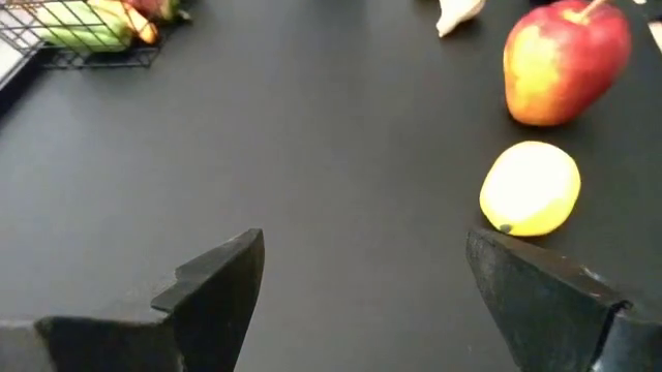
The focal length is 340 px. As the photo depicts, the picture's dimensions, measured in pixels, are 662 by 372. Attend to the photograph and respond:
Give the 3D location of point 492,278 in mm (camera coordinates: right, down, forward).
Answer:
(43, 24, 91)

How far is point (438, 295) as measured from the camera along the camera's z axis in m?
0.217

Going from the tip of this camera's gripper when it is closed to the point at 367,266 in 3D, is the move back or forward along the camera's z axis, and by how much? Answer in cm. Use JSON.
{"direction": "forward", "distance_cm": 12.4}

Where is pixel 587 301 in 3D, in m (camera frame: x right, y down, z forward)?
(0.046, 0.020, 0.061)

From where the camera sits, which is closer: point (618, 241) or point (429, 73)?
point (618, 241)

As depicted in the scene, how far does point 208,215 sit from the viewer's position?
0.905 ft

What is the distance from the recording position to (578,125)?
273 millimetres

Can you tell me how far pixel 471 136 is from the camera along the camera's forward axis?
28.2 centimetres

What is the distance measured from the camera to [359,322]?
21.4cm

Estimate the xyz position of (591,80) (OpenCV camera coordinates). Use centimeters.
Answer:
(17.3, -7.3, 22.2)

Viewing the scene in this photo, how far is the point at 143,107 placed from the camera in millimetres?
367

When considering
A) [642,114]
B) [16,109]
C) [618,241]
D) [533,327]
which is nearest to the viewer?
[533,327]

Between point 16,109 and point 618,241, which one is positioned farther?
point 16,109

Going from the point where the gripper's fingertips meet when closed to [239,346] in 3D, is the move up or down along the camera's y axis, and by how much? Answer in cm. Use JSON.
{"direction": "down", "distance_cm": 2.3}

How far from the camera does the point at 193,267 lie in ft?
0.253

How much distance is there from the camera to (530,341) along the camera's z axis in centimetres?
7.7

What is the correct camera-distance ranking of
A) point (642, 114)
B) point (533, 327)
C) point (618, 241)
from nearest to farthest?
1. point (533, 327)
2. point (618, 241)
3. point (642, 114)

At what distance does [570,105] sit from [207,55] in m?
0.378

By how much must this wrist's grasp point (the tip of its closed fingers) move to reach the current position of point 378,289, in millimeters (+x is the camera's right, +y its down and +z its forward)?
(20, 48, 114)

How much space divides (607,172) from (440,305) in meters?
0.165

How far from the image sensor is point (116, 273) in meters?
0.258

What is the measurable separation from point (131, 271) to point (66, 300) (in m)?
0.051

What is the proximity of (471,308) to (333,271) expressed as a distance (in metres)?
0.092

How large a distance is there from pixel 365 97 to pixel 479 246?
0.252 m

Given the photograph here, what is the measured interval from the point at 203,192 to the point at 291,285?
119 mm

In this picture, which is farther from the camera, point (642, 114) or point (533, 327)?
point (642, 114)

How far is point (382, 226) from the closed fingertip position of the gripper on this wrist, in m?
0.141
